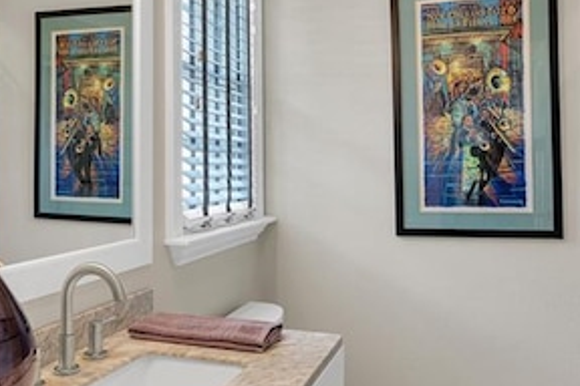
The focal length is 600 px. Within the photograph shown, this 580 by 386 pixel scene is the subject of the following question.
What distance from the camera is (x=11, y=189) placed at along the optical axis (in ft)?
4.24

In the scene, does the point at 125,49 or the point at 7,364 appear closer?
the point at 7,364

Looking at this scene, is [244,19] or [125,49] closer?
[125,49]

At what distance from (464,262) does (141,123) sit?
54.9 inches

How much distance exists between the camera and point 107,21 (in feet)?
5.18

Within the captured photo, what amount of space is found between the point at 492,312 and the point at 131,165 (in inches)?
59.9

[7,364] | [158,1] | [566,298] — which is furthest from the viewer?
[566,298]

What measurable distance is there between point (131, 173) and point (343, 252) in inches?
45.2

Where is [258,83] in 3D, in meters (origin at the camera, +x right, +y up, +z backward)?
(-0.14, 0.48, -2.59)

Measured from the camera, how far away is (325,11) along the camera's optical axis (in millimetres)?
2564

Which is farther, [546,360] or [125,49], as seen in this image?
[546,360]

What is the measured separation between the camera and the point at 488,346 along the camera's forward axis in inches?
94.4

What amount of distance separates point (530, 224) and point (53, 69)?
1.79m

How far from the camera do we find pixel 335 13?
2548mm

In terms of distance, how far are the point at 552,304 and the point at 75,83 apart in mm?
1885

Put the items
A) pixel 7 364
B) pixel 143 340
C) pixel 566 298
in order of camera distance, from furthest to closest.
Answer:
pixel 566 298
pixel 143 340
pixel 7 364

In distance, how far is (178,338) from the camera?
151 cm

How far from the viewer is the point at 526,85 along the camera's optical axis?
230 cm

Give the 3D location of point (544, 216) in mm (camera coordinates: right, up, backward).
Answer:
(963, -85, -2310)

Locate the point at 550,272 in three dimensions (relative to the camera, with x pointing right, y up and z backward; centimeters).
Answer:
(99, -30, -232)

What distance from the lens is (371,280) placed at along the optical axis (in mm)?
2533

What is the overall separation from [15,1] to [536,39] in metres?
1.83

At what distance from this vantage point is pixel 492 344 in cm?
239
